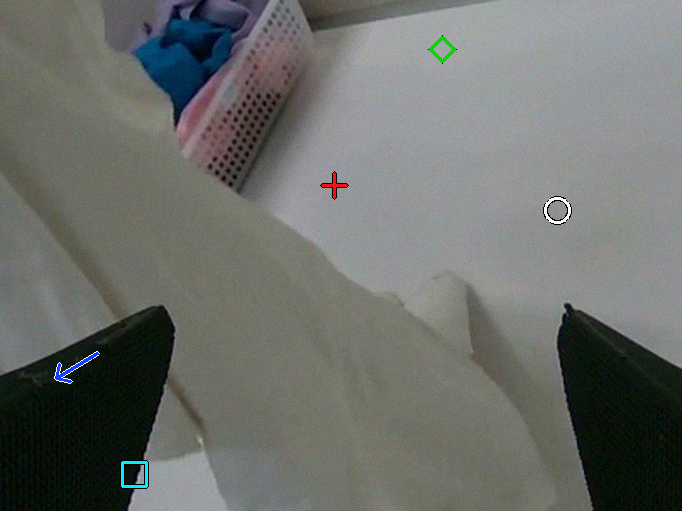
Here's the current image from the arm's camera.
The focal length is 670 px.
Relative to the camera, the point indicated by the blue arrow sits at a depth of 0.104 m.
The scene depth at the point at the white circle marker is 0.517 m.
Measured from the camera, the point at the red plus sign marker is 0.697 m away.
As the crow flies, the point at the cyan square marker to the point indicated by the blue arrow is 0.038 m.
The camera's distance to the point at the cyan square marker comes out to 0.134 m.
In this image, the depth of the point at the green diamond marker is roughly 0.694 m.
